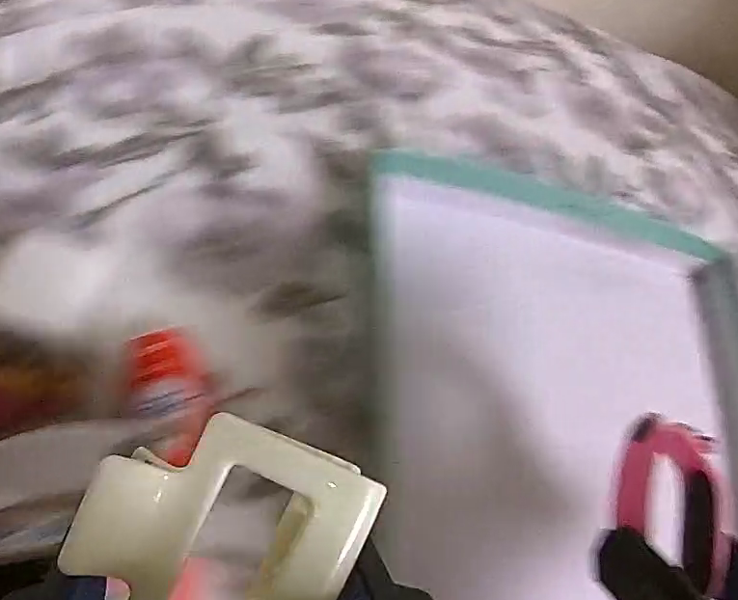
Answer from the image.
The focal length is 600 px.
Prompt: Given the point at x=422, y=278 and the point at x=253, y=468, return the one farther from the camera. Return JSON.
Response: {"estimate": "point at x=422, y=278"}

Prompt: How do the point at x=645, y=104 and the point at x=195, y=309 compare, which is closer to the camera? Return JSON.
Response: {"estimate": "point at x=195, y=309"}

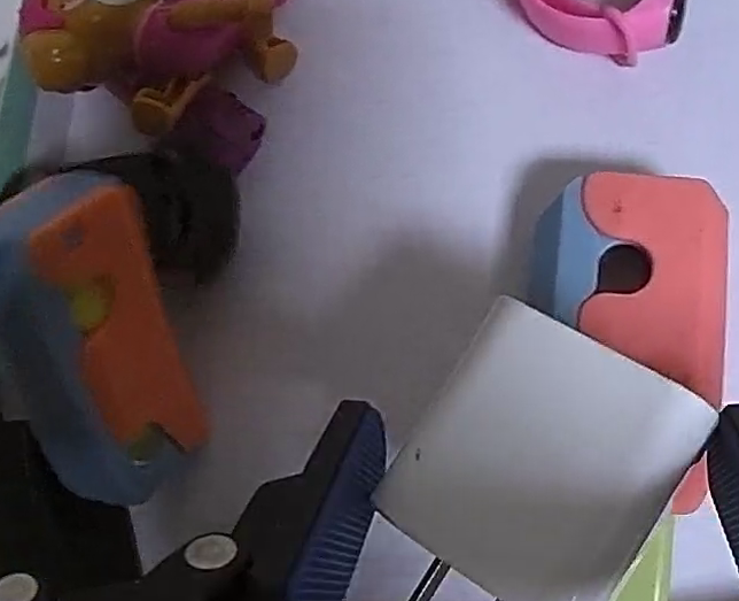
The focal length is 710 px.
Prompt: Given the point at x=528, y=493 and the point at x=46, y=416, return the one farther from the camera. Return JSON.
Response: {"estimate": "point at x=46, y=416"}

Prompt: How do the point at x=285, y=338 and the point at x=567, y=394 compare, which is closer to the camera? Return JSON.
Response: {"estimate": "point at x=567, y=394"}

